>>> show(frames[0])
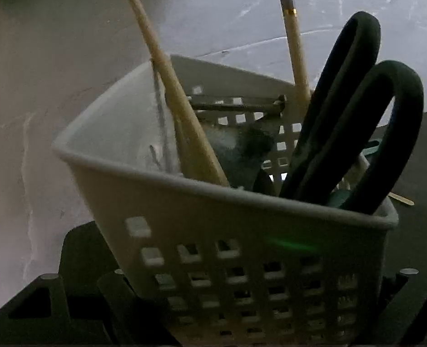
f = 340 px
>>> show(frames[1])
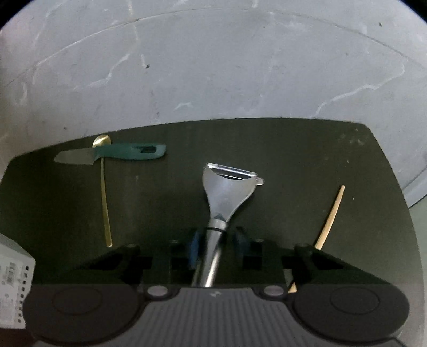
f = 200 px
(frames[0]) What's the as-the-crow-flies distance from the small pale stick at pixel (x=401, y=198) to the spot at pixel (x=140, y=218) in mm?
286 millimeters.
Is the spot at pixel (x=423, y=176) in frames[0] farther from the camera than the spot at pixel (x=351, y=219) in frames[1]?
Yes.
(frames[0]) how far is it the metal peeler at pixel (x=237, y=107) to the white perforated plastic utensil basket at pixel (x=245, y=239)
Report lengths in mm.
95 millimeters.
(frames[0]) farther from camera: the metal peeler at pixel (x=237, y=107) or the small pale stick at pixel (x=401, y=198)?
The small pale stick.
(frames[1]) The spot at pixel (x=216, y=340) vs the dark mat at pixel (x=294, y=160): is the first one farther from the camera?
No.
